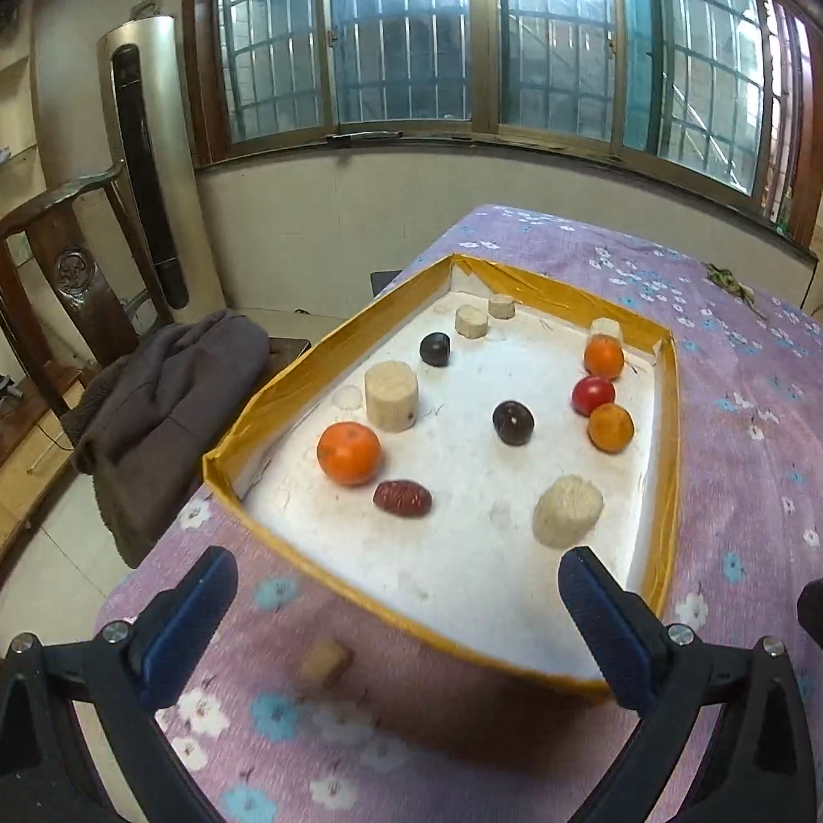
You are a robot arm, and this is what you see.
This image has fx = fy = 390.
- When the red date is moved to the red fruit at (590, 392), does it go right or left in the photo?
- Right
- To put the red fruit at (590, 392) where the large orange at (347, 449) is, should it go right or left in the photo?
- Left
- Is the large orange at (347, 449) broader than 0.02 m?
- Yes
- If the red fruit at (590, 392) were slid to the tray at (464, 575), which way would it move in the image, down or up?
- Down
